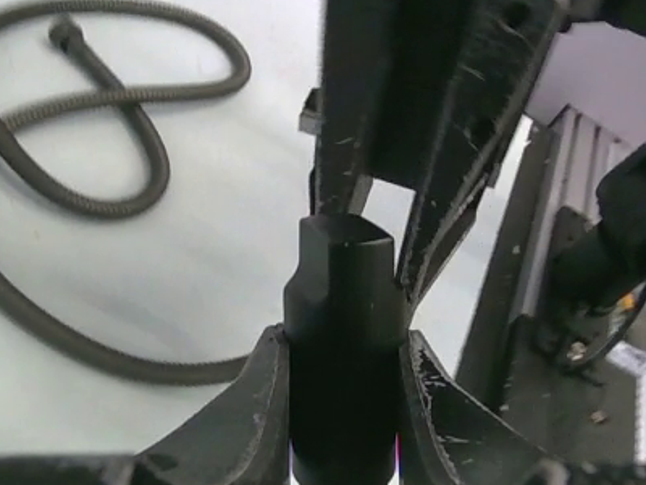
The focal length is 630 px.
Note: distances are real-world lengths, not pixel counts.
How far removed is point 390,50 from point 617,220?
36.3 cm

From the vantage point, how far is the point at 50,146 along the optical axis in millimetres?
438

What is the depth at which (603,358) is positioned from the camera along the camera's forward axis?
20.00 inches

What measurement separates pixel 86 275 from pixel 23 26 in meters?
0.231

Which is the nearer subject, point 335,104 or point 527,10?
point 527,10

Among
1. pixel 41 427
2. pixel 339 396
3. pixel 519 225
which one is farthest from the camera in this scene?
pixel 519 225

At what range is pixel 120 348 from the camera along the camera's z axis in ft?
1.213

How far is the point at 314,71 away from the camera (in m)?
0.615

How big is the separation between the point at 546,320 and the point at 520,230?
11.6cm

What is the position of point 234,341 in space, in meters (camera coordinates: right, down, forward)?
(-0.055, 0.063, 0.401)

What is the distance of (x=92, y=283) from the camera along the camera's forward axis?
0.388 m

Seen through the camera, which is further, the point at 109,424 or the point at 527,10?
the point at 109,424

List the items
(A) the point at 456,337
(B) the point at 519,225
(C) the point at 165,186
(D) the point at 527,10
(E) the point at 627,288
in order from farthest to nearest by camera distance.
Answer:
(B) the point at 519,225 → (E) the point at 627,288 → (A) the point at 456,337 → (C) the point at 165,186 → (D) the point at 527,10

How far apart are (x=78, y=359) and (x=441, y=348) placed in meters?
0.251

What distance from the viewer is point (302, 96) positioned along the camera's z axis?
583mm

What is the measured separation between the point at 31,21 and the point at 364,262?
1.575 feet

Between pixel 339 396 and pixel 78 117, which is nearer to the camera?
pixel 339 396

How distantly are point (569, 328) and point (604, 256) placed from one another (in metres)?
0.068

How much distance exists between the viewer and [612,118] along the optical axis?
770 millimetres

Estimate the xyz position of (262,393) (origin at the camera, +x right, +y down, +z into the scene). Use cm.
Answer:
(-1.0, 2.6, 10.8)

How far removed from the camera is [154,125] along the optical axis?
47.4cm

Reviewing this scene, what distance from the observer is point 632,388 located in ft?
1.673

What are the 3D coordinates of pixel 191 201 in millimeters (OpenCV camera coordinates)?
(-93, -29, 457)
